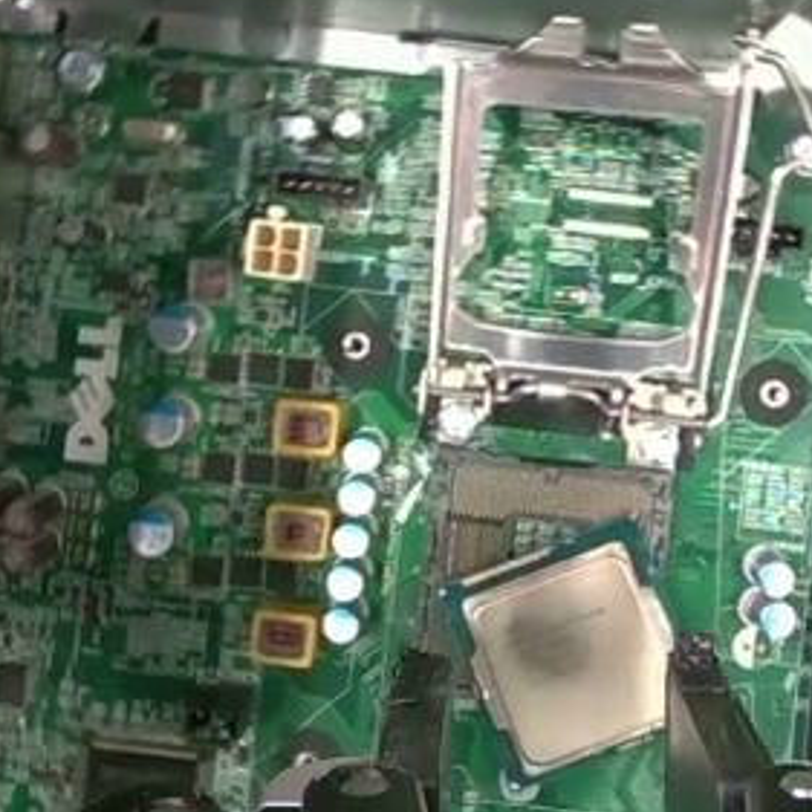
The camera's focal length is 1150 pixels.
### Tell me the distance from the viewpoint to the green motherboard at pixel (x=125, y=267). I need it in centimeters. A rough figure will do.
21 cm

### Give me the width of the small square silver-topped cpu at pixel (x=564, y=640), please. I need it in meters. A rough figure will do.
0.03 m

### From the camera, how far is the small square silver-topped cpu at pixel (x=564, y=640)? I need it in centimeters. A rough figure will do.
20 cm

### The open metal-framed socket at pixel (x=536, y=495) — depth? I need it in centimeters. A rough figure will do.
20 cm

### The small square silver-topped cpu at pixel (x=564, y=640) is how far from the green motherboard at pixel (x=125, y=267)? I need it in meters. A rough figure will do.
0.10 m

